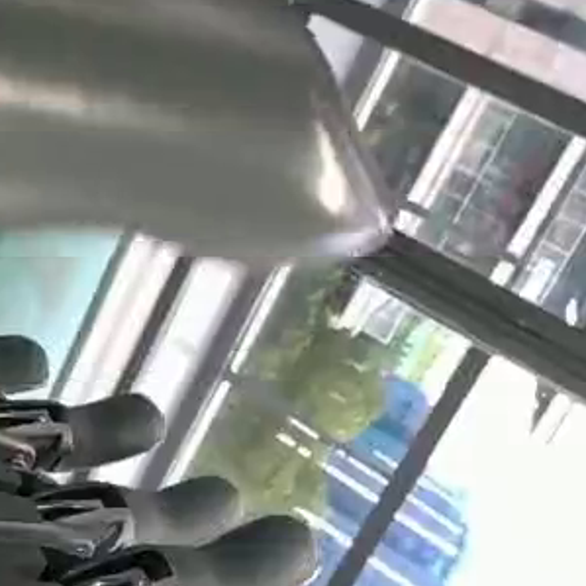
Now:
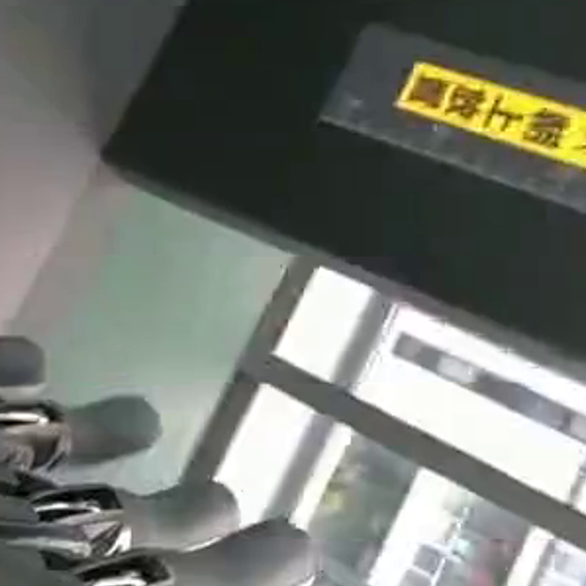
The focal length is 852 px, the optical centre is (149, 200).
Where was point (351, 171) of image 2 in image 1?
out of view
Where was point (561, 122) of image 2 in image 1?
out of view
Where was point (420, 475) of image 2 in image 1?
[463, 99]
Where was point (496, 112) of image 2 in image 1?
out of view
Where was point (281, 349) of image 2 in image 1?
out of view
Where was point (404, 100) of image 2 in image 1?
out of view
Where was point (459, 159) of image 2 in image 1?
out of view
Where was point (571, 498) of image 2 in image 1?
out of view
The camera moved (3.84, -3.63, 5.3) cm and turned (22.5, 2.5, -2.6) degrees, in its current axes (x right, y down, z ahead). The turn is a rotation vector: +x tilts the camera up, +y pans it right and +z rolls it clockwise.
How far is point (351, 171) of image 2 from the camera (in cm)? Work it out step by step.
Match in image 1: out of view, so can't triangulate
Depth by eye ≈ 36.1 cm
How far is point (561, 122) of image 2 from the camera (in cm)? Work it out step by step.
Match in image 1: out of view, so can't triangulate
Depth by eye ≈ 33.0 cm
